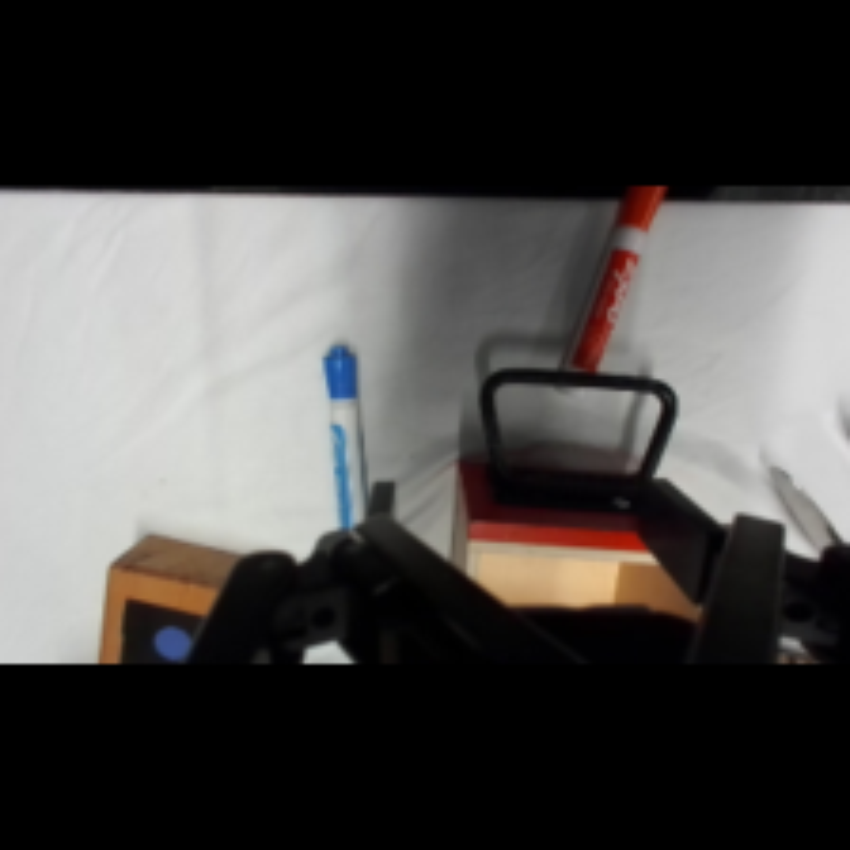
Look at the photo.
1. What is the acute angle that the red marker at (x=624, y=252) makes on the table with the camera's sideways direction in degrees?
roughly 74 degrees
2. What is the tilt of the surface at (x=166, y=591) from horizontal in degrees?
roughly 3 degrees
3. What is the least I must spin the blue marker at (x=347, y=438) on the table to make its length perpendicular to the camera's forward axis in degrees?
roughly 86 degrees
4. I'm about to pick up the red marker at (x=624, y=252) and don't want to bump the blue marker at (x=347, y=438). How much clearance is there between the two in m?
roughly 0.121 m
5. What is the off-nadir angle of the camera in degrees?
roughly 12 degrees
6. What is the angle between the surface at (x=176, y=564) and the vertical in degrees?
roughly 3 degrees
